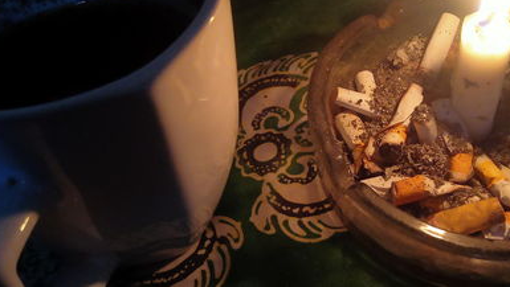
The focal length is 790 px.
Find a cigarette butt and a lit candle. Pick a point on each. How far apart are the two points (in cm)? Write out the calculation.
Cigarette butt: pixel (469, 217), depth ≈ 23.5 cm
Lit candle: pixel (488, 44), depth ≈ 25.0 cm
Difference across the image ≈ 5.4 cm
Depth difference = 25.0 - 23.5 = 1.5 cm
Total distance = √(difference across the image² + depth difference²) = √(5.4² + 1.5²) = 5.6 cm
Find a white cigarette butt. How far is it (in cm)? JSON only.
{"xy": [439, 45], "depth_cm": 28.6}
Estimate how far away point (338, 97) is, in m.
0.27
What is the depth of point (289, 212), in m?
0.26
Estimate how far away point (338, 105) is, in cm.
27.3
